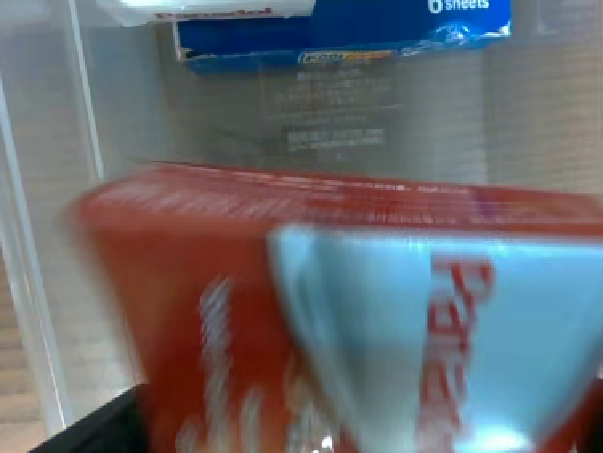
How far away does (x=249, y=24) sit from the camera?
146 millimetres

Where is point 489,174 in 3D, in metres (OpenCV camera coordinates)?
(0.071, -0.020, 0.190)

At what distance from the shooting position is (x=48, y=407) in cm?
19.8

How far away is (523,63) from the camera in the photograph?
0.184 metres

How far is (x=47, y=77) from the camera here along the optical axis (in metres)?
0.179

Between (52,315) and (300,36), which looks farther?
(52,315)

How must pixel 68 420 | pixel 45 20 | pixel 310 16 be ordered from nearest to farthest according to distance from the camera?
pixel 310 16
pixel 45 20
pixel 68 420

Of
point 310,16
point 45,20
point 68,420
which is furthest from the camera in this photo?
point 68,420

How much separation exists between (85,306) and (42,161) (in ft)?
0.169

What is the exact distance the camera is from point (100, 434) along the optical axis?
0.079m

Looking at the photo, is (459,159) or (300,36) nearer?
(300,36)

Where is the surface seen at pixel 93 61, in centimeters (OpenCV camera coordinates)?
(-6.7, -5.4, 17.9)

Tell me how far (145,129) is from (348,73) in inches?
2.84

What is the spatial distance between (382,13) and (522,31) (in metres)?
0.067

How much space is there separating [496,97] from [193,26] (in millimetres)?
109

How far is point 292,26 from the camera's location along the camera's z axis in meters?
0.147

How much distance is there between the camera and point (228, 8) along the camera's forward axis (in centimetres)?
12.7

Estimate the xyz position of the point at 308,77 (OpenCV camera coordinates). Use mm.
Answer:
(3, -51, 181)

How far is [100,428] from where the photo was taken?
3.13 inches

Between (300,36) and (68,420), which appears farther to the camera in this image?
(68,420)

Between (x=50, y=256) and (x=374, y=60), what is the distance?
0.131 metres

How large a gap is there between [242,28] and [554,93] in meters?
0.118

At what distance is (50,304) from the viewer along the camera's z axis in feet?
0.628
